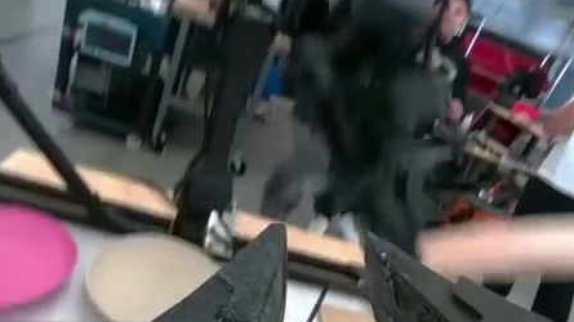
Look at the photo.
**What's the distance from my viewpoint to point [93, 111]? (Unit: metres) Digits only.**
2.71

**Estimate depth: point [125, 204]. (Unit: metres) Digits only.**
0.74

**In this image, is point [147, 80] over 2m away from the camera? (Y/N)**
Y

